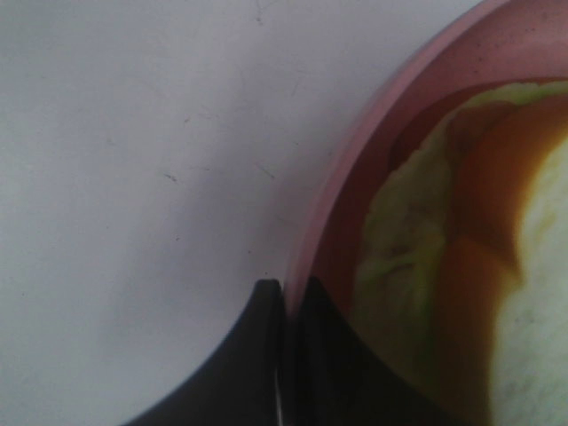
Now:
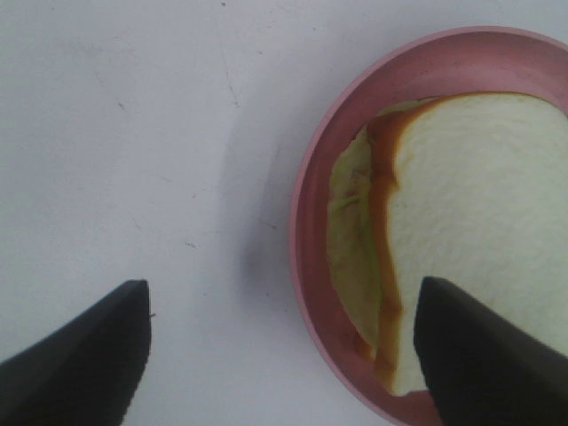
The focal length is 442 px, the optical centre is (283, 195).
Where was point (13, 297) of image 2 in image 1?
out of view
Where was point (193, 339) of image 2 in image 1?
[156, 289]
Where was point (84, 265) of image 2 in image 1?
[32, 178]
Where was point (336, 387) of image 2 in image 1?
hidden
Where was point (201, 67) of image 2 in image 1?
out of view
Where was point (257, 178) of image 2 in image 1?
[265, 116]
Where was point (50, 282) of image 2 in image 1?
out of view
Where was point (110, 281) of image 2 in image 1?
[63, 204]
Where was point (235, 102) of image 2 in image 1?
[256, 17]
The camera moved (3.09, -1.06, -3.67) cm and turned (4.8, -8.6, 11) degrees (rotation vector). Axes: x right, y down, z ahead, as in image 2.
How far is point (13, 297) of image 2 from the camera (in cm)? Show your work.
Match in image 1: out of view, so can't triangulate
Depth by eye: about 22.4 cm
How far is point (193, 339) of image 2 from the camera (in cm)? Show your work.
Match in image 1: (156, 289)
Lens distortion: small
With the camera's turn undone = (156, 289) rotated by (-4.8, 8.6, -11) degrees = (246, 341)
Disparity in x = 246 - 193 = 53 px
Pixels from centre = 246 - 283 = -37 px
Depth = (focal length * move right - pixels from centre * move ahead) / disparity = (442 * 3.09 - (-37) * (-3.67)) / 53 = (1365.78 - 135.79) / 53 = 1229.99 / 53 = 23.2 cm
